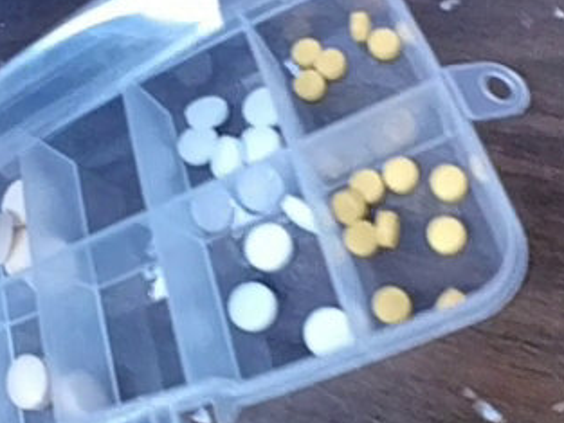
Relative to the camera, is the point at x=478, y=306 nearer than the point at x=276, y=24? Reply YES or NO.
YES

Which is farther from the spot the photo was taken from, the point at x=485, y=218 or the point at x=328, y=4? Answer in a sentence.
The point at x=328, y=4 sits farther back.

distance camera the point at x=512, y=58
I need it in meters. No need to be exact. Answer in a sentence.
It's 0.11 m away.

Depth of the point at x=447, y=353 from the viewer in meters? No need to be exact. Answer in a sentence.
The camera is 0.09 m from the point at x=447, y=353.

what depth is the point at x=260, y=89 at
I need it in meters. No need to be exact. Tell me briefly.
Around 0.12 m.

How far are the point at x=328, y=4 and the point at x=478, y=306 from each other in meters? No need to be exact. Tell me briefly.
0.07 m or so.

